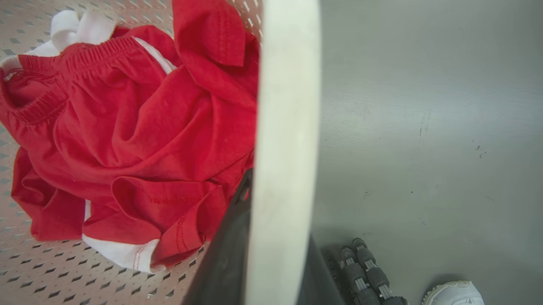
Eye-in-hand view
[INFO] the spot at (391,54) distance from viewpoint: 30 centimetres
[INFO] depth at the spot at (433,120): 29 centimetres
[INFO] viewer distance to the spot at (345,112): 32 centimetres
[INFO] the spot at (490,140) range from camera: 28 centimetres
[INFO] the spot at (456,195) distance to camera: 29 centimetres
